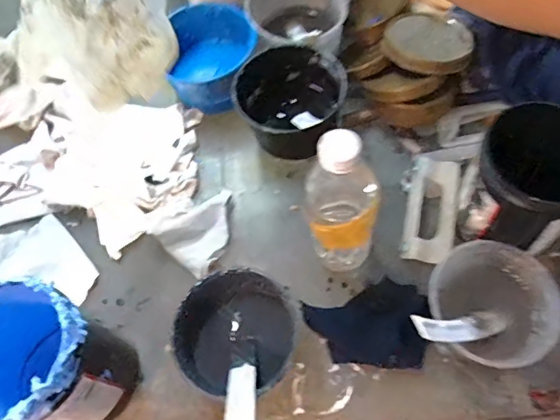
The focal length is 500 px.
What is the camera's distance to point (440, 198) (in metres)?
0.55

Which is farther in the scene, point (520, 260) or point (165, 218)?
point (165, 218)

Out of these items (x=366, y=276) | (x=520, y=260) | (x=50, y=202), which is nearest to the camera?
(x=520, y=260)

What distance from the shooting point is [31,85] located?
40.4cm

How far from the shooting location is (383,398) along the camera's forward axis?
1.650ft

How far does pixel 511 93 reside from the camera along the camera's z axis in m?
0.58

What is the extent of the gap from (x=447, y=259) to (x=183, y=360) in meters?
0.26

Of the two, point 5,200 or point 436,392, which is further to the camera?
point 5,200

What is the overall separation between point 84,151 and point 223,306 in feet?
0.87

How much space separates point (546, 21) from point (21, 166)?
574 mm

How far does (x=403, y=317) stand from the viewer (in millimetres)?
515

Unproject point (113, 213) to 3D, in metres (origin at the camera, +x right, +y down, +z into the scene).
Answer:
(-0.185, 0.003, 0.591)

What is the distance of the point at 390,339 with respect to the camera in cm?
50.7

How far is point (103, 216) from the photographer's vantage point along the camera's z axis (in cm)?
59.3

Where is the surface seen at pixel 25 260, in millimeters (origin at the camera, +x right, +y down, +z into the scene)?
(-276, 54, 591)

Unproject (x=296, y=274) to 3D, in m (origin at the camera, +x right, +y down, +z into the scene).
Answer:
(0.019, 0.069, 0.552)

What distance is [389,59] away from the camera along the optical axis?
0.56 meters

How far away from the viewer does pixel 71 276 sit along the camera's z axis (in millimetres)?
579

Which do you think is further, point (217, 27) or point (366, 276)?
point (217, 27)

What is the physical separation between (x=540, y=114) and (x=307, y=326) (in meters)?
0.30

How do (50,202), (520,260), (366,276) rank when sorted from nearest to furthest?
(520,260) → (366,276) → (50,202)

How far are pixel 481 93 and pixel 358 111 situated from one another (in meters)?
0.15

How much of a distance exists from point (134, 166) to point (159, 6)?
257 millimetres
